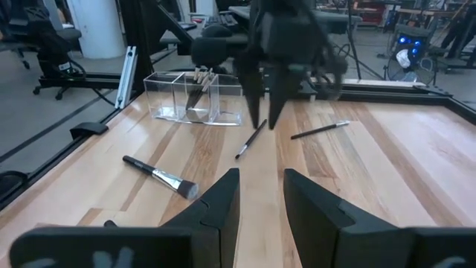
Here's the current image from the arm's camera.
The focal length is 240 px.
Do I correct left or right to get aligned with the makeup brush near x=186, y=188?
Left

How far must I push the gripper forward so the fingertips line up with the makeup brush near x=186, y=188?
Approx. 6.2 in

In this camera frame, is the makeup brush near x=186, y=188 above or below where the gripper is pointing, i.e. should it move up or down?
Down

